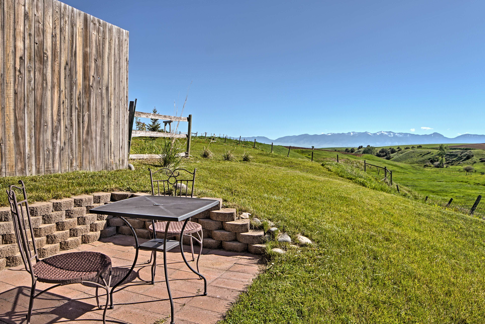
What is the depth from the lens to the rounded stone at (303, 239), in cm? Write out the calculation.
Edge pixels: (297, 237), (312, 243)
True size parallel to the image plane ≈ 19.3 cm
Size in pixels = sqrt((312 - 297)^2 + (243 - 237)^2) = 16 px
Focal length ≈ 290 px
Distance = focal length * true size / size in pixels = 290 * 19.3 / 16 = 349.8 cm
